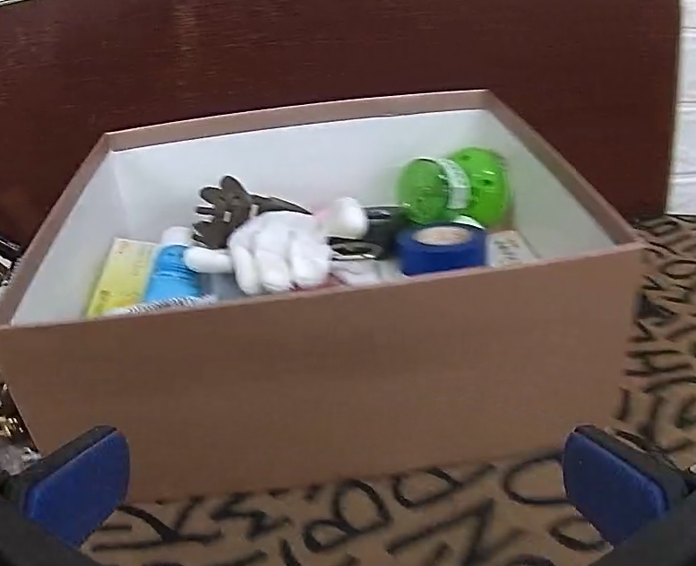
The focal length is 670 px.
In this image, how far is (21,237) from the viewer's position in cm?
52.2

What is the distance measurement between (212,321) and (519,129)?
262mm

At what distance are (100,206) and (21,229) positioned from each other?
126mm

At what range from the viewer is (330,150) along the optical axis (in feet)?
1.666

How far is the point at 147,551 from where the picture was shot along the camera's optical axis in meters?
0.295

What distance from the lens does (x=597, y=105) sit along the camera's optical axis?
1.710 feet

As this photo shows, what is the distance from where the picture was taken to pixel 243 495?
327 millimetres

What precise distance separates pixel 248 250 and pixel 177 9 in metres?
0.208

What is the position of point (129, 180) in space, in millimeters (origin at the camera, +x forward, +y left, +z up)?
(497, 170, 79)

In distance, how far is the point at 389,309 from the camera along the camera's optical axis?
0.275 m

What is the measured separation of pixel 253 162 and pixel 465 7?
0.665 feet

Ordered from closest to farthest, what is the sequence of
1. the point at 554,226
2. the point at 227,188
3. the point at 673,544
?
1. the point at 673,544
2. the point at 554,226
3. the point at 227,188

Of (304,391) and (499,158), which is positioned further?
(499,158)

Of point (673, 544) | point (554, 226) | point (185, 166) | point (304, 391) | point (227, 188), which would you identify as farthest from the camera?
point (185, 166)

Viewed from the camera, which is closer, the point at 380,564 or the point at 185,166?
the point at 380,564

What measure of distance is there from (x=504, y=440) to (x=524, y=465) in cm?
1.9

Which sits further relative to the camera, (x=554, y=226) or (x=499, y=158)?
(x=499, y=158)

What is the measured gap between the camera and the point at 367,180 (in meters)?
0.522

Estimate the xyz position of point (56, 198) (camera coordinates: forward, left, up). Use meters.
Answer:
(0.511, 0.239, 0.069)

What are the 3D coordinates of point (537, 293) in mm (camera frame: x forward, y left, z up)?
(281, -81, -5)

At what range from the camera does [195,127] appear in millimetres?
488

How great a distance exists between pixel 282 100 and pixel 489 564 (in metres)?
0.362

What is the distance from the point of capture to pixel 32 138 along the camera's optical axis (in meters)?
0.487
